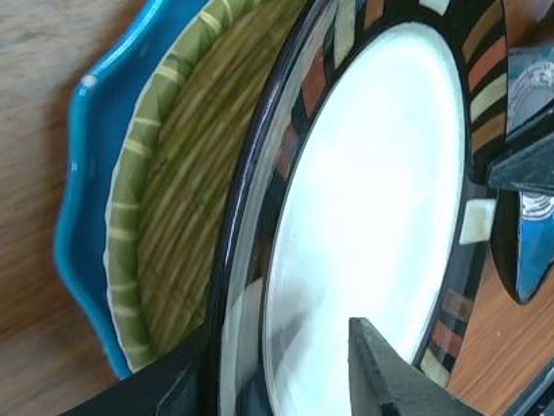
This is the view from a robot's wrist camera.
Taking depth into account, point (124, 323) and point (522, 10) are 310 millimetres apart.
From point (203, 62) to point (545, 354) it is 385 millimetres.
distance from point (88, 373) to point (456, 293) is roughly 179 millimetres
